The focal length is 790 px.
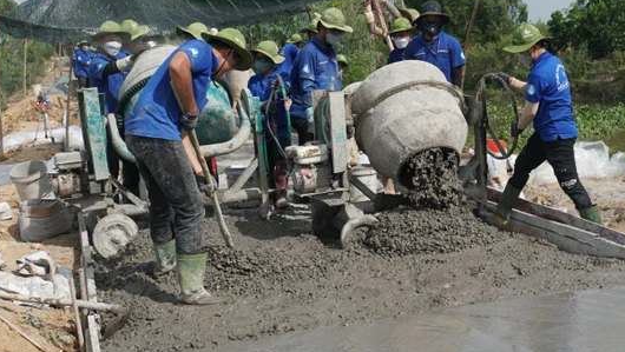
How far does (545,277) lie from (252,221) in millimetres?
2793

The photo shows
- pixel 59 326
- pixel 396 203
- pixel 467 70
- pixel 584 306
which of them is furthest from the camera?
pixel 467 70

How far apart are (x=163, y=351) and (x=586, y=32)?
30.3 metres

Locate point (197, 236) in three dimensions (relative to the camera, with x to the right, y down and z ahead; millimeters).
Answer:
(-674, 354, 4711)

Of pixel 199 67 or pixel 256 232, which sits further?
pixel 256 232

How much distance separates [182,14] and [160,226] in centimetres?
540

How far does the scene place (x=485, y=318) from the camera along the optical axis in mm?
4132

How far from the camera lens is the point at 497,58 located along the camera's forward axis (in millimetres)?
31413

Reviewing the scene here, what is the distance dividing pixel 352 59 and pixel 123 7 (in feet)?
30.0

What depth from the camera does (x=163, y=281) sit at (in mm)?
5188

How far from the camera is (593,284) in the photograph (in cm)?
455

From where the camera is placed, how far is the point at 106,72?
6850mm

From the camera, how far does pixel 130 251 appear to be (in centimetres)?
601

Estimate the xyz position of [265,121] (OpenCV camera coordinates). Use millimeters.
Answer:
(-394, -463, 6775)

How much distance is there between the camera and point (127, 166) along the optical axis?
6.73m

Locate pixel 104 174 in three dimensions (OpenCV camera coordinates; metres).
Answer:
(-1.63, -0.01, 6.33)

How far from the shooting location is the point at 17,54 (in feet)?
91.0

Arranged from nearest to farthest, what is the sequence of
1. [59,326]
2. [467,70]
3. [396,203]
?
[59,326] → [396,203] → [467,70]

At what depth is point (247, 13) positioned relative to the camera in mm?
10000

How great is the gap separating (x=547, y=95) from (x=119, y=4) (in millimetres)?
6038

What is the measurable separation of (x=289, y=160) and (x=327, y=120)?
0.40 metres

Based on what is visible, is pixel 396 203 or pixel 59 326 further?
pixel 396 203
